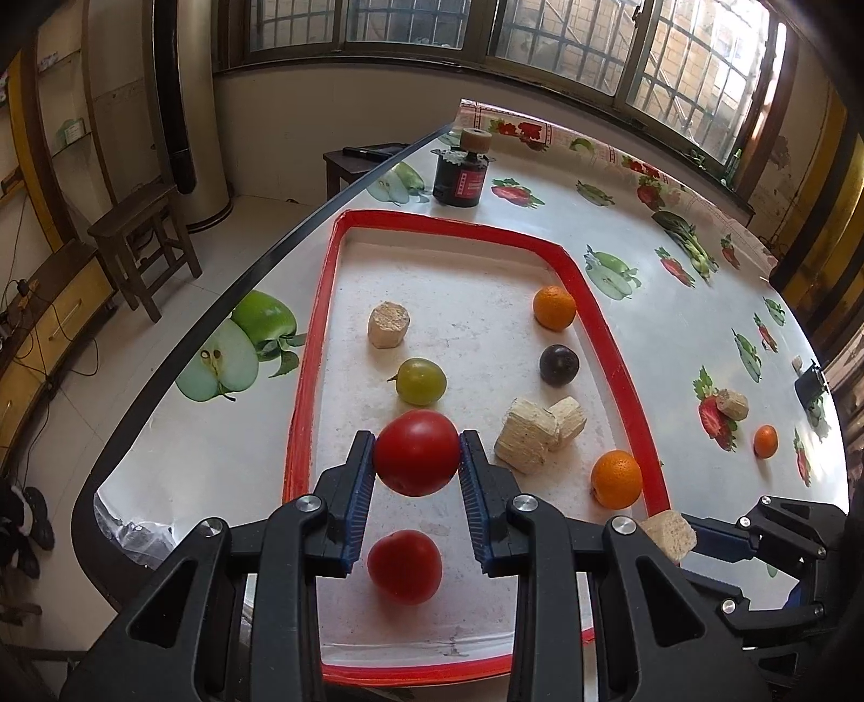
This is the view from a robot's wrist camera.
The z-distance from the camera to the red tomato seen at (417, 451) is 10.5 cm.
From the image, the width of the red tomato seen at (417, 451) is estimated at 3.2 cm.
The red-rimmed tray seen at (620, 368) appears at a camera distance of 20.4 cm.
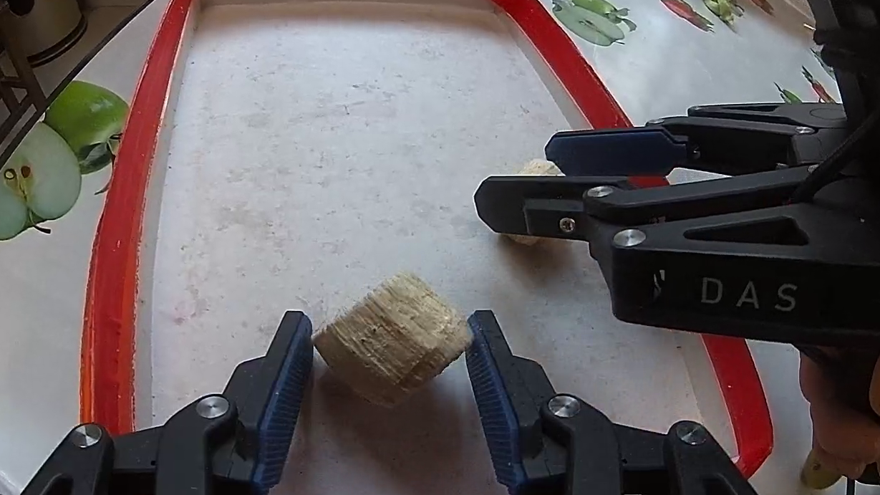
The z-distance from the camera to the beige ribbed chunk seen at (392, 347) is 9.9 cm.
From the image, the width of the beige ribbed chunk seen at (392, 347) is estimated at 3.4 cm.
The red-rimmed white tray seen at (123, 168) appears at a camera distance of 12.4 cm.
